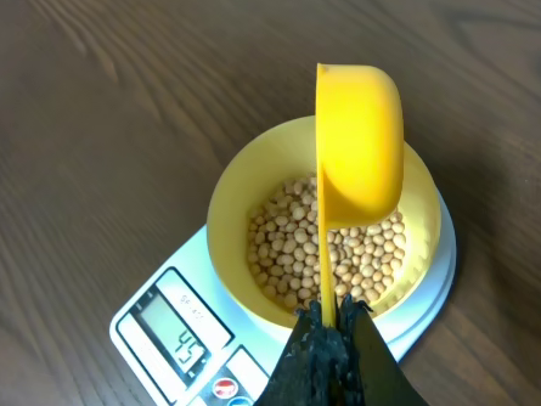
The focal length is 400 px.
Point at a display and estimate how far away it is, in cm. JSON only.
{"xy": [178, 340], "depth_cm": 24.6}
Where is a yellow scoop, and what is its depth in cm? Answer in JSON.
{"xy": [359, 128], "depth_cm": 13.2}
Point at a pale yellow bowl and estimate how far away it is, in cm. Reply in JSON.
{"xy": [275, 159], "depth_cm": 23.7}
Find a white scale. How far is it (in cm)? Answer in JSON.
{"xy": [199, 354], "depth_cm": 24.0}
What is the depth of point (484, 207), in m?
0.278
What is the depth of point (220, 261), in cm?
20.1
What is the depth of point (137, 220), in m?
0.307
